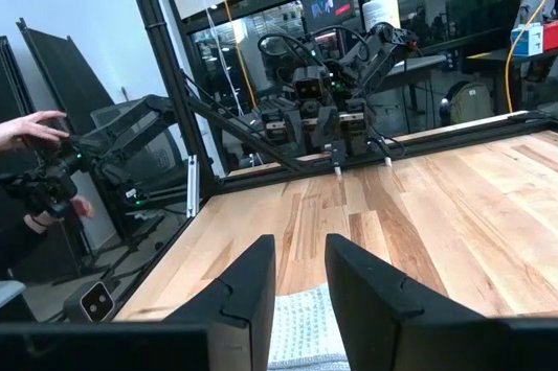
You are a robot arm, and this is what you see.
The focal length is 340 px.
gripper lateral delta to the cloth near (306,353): right 0.018 m
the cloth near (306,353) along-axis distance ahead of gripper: 0.130 m
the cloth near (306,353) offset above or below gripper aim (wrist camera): down 0.181 m
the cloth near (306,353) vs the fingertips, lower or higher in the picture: lower
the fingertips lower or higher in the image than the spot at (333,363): higher
